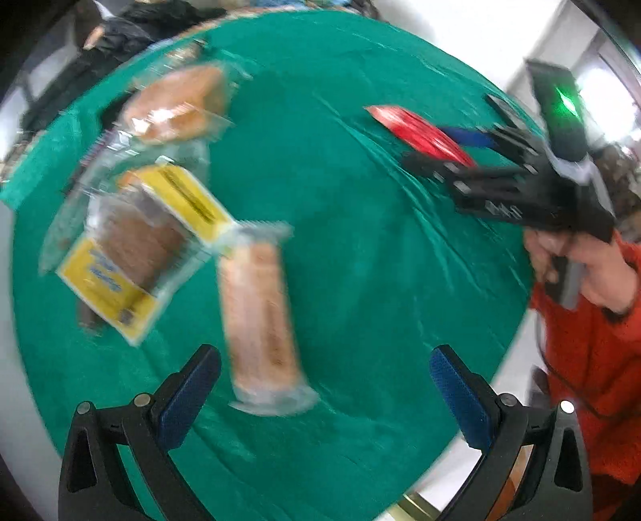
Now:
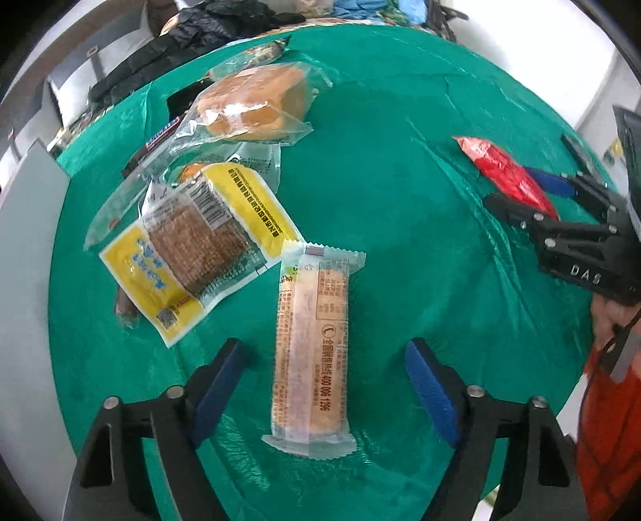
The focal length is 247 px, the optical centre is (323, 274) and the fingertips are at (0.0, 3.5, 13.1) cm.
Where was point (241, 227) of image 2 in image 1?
[178, 221]
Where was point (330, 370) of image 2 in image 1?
[277, 331]
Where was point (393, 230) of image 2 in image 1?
[317, 199]
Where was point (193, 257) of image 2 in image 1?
[141, 256]
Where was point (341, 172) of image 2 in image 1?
[264, 154]
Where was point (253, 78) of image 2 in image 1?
[175, 82]
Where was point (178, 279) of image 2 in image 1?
[130, 278]
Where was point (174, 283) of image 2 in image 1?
[128, 283]
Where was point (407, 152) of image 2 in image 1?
[322, 128]
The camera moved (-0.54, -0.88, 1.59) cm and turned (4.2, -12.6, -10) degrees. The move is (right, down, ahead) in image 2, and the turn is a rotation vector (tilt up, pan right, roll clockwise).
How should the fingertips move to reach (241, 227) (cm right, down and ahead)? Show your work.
In image 1: (178, 221)
Lens distortion: too large to triangulate
Depth by eye ≈ 12.7 cm
Right of the camera ≈ -4.5 cm
Down from the camera ≈ -2.6 cm
Offset = (right, down, depth) − fingertips = (-4.5, -2.6, 12.7) − (0.0, 3.5, 13.1) = (-4.5, -6.1, -0.4) cm
Would the fingertips close on that exact spot? no
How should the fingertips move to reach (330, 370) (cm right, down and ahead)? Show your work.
In image 1: (277, 331)
Lens distortion: too large to triangulate
Depth by eye ≈ 9.8 cm
Right of the camera ≈ 0.3 cm
Down from the camera ≈ 4.0 cm
Offset = (right, down, depth) − fingertips = (0.3, 4.0, 9.8) − (0.0, 3.5, 13.1) = (0.3, 0.5, -3.3) cm
Would the fingertips close on that exact spot? maybe
